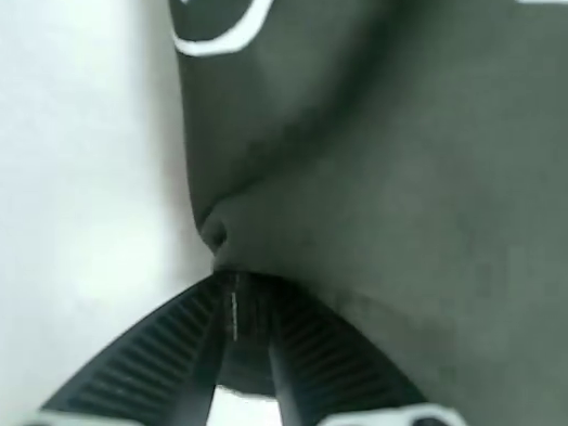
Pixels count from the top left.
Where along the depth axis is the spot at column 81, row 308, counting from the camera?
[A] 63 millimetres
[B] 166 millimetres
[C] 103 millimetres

B

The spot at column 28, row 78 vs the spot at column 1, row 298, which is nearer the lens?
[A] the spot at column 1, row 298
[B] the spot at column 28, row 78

B

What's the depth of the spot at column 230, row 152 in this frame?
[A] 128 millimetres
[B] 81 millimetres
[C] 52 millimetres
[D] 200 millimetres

A

